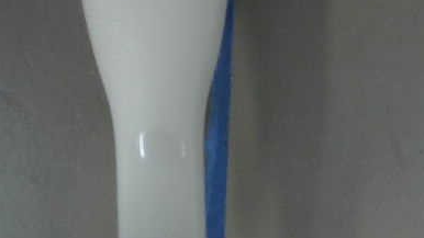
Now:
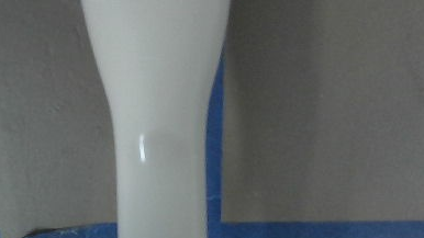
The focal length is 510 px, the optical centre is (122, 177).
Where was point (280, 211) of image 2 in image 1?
out of view
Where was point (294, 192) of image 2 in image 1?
out of view
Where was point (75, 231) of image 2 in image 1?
out of view
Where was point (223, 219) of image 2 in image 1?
out of view
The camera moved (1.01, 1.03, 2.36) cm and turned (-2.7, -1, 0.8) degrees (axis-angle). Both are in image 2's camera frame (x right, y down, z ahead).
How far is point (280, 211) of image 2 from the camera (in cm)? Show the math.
In image 1: out of view, so can't triangulate
Estimated depth ≈ 19.3 cm
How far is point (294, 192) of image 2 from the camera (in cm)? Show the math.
In image 1: out of view, so can't triangulate
Estimated depth ≈ 19.0 cm
